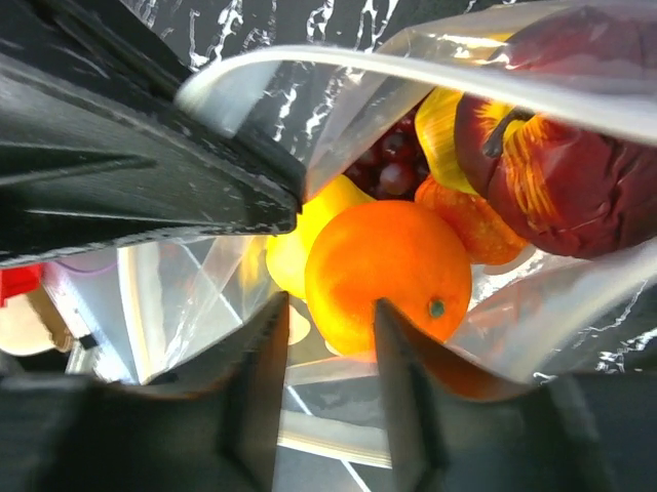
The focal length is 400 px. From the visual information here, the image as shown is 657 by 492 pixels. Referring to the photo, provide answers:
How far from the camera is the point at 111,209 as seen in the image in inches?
3.74

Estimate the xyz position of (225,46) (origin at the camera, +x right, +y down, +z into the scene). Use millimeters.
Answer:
(-107, -203, 397)

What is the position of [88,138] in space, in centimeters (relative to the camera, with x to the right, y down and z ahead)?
(-4.7, -2.2, 7.7)

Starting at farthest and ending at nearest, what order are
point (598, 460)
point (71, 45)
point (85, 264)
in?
point (85, 264) > point (71, 45) > point (598, 460)

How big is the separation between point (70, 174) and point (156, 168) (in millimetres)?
18

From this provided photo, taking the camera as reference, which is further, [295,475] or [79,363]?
[79,363]

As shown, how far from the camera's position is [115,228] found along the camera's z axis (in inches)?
3.86

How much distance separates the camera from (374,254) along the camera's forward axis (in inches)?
6.15

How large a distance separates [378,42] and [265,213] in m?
0.264

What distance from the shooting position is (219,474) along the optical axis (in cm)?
6.8

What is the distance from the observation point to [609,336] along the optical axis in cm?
26.7

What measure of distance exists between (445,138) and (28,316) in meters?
1.406

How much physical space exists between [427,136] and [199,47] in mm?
356

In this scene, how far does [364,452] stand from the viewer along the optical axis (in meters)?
0.414

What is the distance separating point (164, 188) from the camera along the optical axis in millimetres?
88

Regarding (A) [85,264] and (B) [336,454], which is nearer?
(B) [336,454]

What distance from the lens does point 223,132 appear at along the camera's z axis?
87 mm

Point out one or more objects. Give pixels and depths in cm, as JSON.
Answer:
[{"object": "orange fruit", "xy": [390, 267], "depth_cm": 15.5}]
